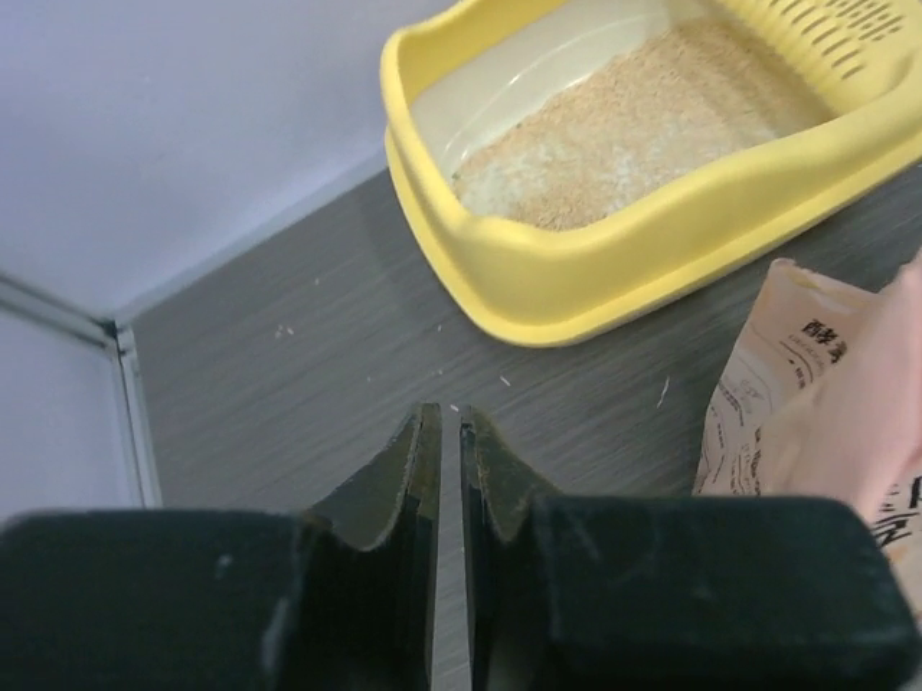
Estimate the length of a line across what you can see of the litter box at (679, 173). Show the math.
True span ≈ 33.7 cm
Edge pixels: (391, 173), (895, 173)
Span in the image = 895 − 391 = 504 px
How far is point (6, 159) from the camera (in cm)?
45.1
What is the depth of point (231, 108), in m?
0.491
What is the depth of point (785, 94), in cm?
46.1
